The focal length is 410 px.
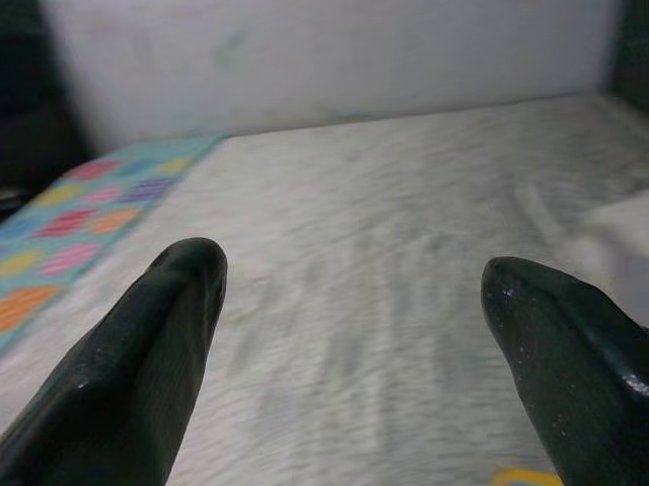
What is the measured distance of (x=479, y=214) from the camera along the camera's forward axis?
0.781 metres

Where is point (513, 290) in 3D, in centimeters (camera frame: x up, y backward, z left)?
(-1.0, -8.7, -4.0)

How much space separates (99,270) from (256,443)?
0.594 m

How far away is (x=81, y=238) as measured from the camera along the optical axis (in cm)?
102.0

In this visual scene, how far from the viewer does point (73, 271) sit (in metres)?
0.893

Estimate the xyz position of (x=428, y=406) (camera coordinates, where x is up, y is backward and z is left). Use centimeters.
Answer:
(-18.9, -47.5, -11.7)

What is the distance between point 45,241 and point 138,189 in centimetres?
27.9

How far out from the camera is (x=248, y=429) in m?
0.494

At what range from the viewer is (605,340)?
64 millimetres

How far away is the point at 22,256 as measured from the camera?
1.004 m

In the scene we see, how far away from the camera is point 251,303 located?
0.685 meters

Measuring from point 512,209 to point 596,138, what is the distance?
14.09 inches

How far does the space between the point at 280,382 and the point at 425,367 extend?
0.189m

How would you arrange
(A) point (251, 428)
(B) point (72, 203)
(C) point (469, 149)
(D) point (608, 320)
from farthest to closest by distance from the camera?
(B) point (72, 203), (C) point (469, 149), (A) point (251, 428), (D) point (608, 320)

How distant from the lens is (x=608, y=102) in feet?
3.546

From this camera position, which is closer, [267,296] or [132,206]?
[267,296]

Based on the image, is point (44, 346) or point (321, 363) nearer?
point (321, 363)

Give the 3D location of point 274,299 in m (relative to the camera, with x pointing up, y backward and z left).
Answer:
(-0.093, -0.683, 0.088)

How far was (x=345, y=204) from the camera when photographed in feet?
2.955

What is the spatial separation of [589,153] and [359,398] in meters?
0.763

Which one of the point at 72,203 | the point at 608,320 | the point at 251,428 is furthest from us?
the point at 72,203

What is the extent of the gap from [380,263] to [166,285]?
64.4 centimetres

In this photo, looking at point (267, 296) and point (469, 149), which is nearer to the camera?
point (267, 296)
